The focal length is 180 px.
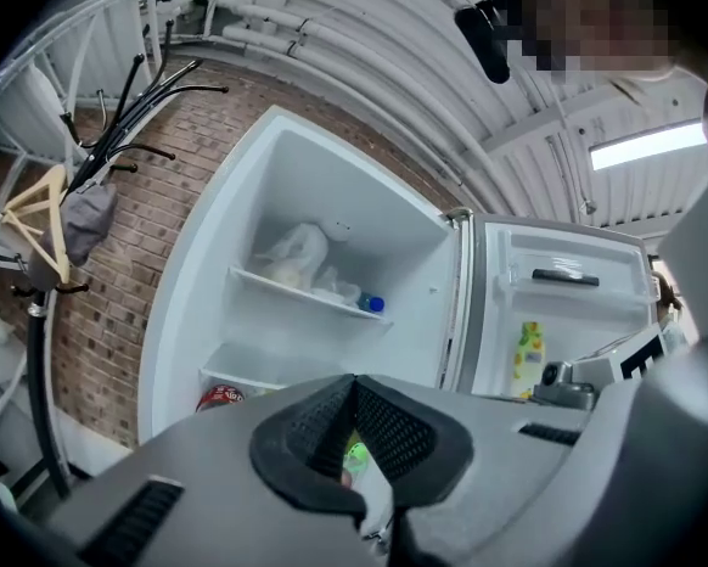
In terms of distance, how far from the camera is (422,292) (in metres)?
0.428

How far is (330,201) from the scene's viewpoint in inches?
15.46

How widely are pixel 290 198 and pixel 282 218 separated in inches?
3.59

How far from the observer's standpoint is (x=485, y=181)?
1.289 metres

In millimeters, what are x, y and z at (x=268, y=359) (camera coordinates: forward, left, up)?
(561, 290, -256)

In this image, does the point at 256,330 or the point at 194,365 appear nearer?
the point at 194,365

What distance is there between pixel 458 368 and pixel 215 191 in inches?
18.09

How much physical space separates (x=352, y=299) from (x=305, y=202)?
0.904 feet

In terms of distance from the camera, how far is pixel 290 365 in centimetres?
59.3

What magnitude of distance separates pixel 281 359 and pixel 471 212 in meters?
0.706

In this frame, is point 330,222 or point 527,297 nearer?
point 527,297

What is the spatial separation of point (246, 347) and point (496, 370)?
0.659 metres

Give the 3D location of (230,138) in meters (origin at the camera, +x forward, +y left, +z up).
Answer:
(0.663, 0.599, 0.710)

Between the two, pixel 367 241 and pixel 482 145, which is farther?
pixel 482 145

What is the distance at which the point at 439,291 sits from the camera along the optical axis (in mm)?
386

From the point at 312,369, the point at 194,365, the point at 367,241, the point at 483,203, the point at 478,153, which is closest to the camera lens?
the point at 194,365

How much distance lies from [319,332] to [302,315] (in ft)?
0.297

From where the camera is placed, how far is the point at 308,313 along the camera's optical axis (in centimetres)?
65.0

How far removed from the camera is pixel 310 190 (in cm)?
36.7

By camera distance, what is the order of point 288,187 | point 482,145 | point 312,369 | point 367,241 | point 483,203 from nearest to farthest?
point 288,187 → point 367,241 → point 312,369 → point 482,145 → point 483,203

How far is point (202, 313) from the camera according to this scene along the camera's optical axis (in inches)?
9.14

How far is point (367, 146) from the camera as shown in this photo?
1.077m

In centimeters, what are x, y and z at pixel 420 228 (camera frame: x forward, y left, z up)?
(41.2, -15.6, 13.2)
